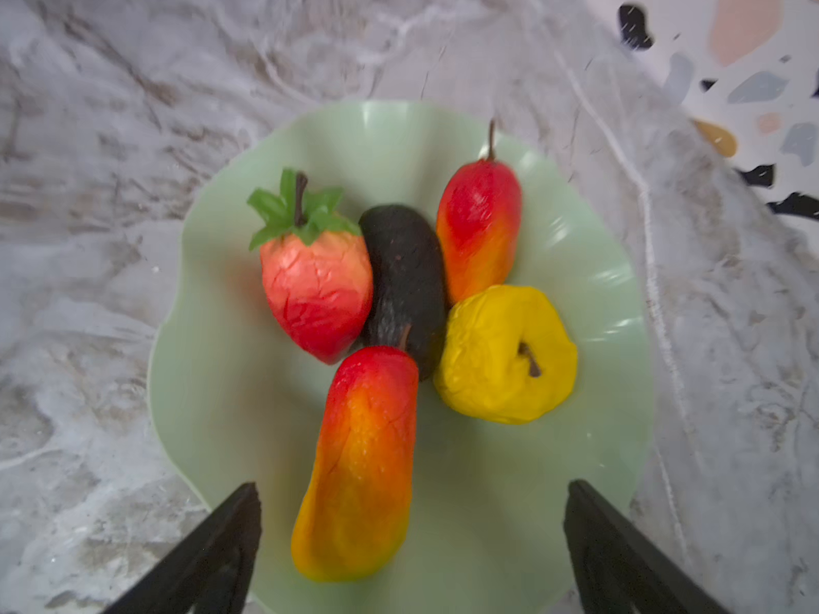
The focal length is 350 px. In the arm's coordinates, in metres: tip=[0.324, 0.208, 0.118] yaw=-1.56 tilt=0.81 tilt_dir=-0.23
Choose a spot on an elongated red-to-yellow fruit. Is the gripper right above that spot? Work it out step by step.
Elongated red-to-yellow fruit: pixel (352, 522)
Spot straight below the gripper: (391, 483)
Gap right in the picture ≈ -0.013 m
Gap up in the picture ≈ -0.011 m
Picture right, in the arm's axes = (cos(yaw), sin(yaw)) = (cos(-1.56), sin(-1.56)) = (0.011, -1.000)
Picture up, in the arm's axes = (-sin(yaw), cos(yaw)) = (1.000, 0.011)
Move = gap right × picture right + gap up × picture up = -0.013 × (0.011, -1.000) + (-0.011) × (1.000, 0.011) = (-0.011, 0.013) m
Goal = tip + move = (0.324, 0.208) + (-0.011, 0.013) = (0.313, 0.221) m
Distance to move = √((-0.011)² + 0.013²) = 0.017 m
Lined up (within 0.02 m)? 0.017 < 0.02, so yes
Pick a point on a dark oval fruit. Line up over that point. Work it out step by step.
Dark oval fruit: pixel (399, 235)
Spot straight below the gripper: (391, 483)
Gap right in the picture ≈ 0.007 m
Gap up in the picture ≈ 0.103 m
Picture right, in the arm's axes = (cos(yaw), sin(yaw)) = (cos(-1.56), sin(-1.56)) = (0.011, -1.000)
Picture up, in the arm's axes = (-sin(yaw), cos(yaw)) = (1.000, 0.011)
Move = gap right × picture right + gap up × picture up = 0.007 × (0.011, -1.000) + 0.103 × (1.000, 0.011) = (0.103, -0.006) m
Goal = tip + move = (0.324, 0.208) + (0.103, -0.006) = (0.427, 0.202) m
Distance to move = √(0.103² + (-0.006)²) = 0.103 m
Lined up before moving (within 0.02 m)? 0.103 ≥ 0.02, so no
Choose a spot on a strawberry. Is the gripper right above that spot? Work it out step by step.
Strawberry: pixel (317, 283)
Spot straight below the gripper: (391, 483)
Gap right in the picture ≈ -0.030 m
Gap up in the picture ≈ 0.067 m
Picture right, in the arm's axes = (cos(yaw), sin(yaw)) = (cos(-1.56), sin(-1.56)) = (0.011, -1.000)
Picture up, in the arm's axes = (-sin(yaw), cos(yaw)) = (1.000, 0.011)
Move = gap right × picture right + gap up × picture up = -0.030 × (0.011, -1.000) + 0.067 × (1.000, 0.011) = (0.067, 0.031) m
Goal = tip + move = (0.324, 0.208) + (0.067, 0.031) = (0.391, 0.239) m
Distance to move = √(0.067² + 0.031²) = 0.074 m
Lined up (within 0.02 m)? 0.074 ≥ 0.02, so no
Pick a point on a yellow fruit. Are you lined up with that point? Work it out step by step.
Yellow fruit: pixel (506, 373)
Spot straight below the gripper: (391, 483)
Gap right in the picture ≈ 0.050 m
Gap up in the picture ≈ 0.037 m
Picture right, in the arm's axes = (cos(yaw), sin(yaw)) = (cos(-1.56), sin(-1.56)) = (0.011, -1.000)
Picture up, in the arm's axes = (-sin(yaw), cos(yaw)) = (1.000, 0.011)
Move = gap right × picture right + gap up × picture up = 0.050 × (0.011, -1.000) + 0.037 × (1.000, 0.011) = (0.038, -0.050) m
Goal = tip + move = (0.324, 0.208) + (0.038, -0.050) = (0.362, 0.158) m
Distance to move = √(0.038² + (-0.050)²) = 0.063 m
Lined up (within 0.02 m)? 0.063 ≥ 0.02, so no
